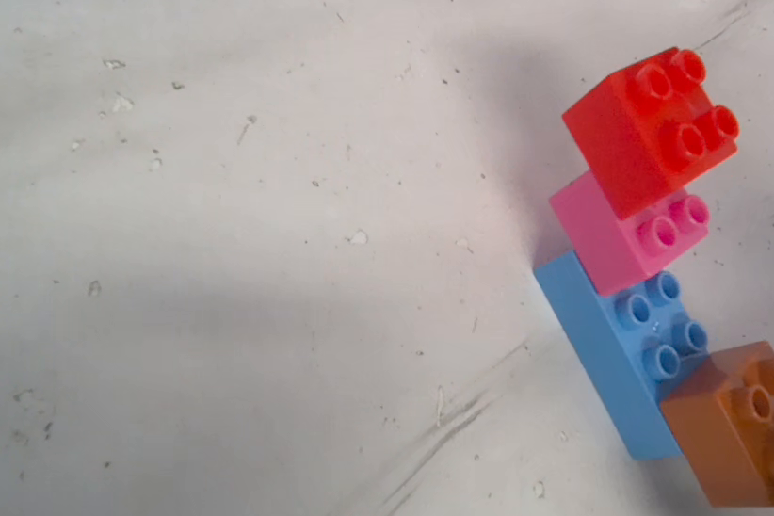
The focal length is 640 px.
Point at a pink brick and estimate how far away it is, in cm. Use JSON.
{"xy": [624, 251], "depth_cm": 17.0}
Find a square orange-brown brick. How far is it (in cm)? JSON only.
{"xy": [749, 435], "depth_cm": 16.6}
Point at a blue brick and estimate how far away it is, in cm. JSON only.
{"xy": [636, 337], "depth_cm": 18.6}
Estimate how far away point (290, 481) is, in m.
0.151
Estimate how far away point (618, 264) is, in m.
0.173
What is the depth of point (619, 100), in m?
0.156
